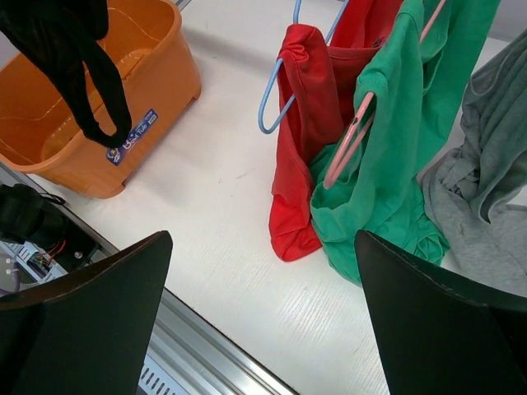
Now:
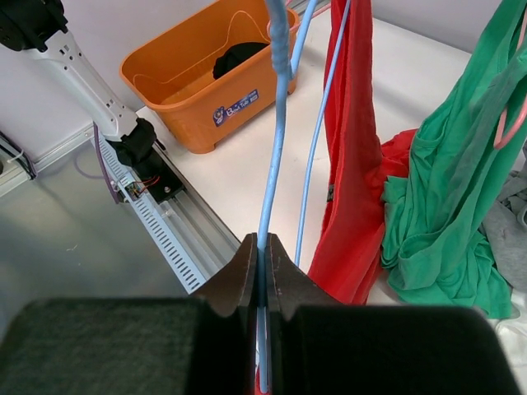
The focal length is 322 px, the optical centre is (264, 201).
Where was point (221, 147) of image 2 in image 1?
[132, 184]
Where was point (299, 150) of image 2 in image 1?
[222, 168]
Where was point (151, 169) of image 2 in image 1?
[51, 234]
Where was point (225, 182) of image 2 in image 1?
[146, 227]
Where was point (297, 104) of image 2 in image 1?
[210, 110]
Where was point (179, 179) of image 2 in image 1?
[91, 237]
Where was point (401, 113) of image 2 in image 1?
hidden
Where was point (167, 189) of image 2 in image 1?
[78, 255]
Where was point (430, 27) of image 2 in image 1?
out of view
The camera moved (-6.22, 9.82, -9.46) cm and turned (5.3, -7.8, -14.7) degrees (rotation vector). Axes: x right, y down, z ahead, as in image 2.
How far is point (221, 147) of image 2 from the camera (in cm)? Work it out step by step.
Match in image 1: (132, 184)
Lens distortion: small
With the camera's turn undone = (132, 184) rotated by (-5.3, 7.8, 14.7) degrees = (185, 188)
Parallax in y = 188 − 147 = 41 px
Pixels from centre = 188 − 201 = -13 px
Depth = (focal length × move down − pixels from centre × move ahead) / parallax = (322 × 9.82 − (-13) × (-9.46)) / 41 = (3162.04 − 122.98) / 41 = 3039.06 / 41 = 74.1 cm
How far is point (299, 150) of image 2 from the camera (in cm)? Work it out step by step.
Match in image 1: (222, 168)
Lens distortion: small
With the camera's turn undone = (222, 168) rotated by (-5.3, 7.8, 14.7) degrees = (272, 194)
Parallax in y = 194 − 150 = 44 px
Pixels from centre = 194 − 201 = -7 px
Depth = (focal length × move down − pixels from centre × move ahead) / parallax = (322 × 9.82 − (-7) × (-9.46)) / 44 = (3162.04 − 66.22) / 44 = 3095.82 / 44 = 70.4 cm
